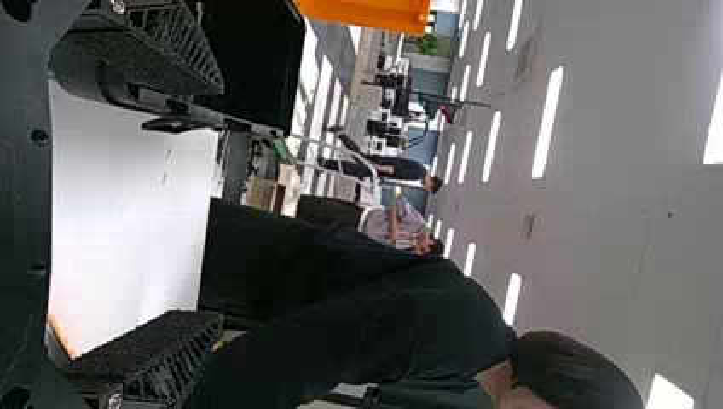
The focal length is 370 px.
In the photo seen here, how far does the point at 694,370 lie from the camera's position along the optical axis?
6.010 feet

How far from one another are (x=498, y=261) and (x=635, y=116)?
288.8 cm

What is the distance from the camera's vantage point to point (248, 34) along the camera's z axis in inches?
21.52

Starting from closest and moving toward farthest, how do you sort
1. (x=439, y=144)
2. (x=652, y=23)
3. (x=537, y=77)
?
(x=652, y=23) → (x=537, y=77) → (x=439, y=144)

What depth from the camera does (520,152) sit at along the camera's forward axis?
17.046 feet

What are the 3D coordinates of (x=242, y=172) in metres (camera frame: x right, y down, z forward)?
(-0.848, -0.214, 2.643)

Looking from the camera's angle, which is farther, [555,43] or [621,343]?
[555,43]

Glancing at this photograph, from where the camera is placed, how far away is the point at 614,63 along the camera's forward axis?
316.9 centimetres

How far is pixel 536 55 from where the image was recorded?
5233 mm

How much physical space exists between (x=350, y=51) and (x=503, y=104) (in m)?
2.847

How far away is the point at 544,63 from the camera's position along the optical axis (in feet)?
15.997

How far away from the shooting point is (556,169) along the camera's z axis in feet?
12.829

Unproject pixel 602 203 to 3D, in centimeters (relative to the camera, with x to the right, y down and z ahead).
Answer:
(191.5, 0.6, 291.6)

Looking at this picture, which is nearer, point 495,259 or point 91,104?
point 91,104

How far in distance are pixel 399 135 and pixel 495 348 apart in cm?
754.4

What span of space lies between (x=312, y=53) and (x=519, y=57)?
4.044 meters

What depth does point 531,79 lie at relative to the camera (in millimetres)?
5277

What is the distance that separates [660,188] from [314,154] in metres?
3.540

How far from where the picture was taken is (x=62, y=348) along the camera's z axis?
0.378m

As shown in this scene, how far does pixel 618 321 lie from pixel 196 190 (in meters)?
2.848

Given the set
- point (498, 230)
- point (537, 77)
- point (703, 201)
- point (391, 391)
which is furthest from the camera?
point (498, 230)

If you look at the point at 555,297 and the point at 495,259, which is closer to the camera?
the point at 555,297

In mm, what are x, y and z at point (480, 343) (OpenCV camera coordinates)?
(227, 270, 706)
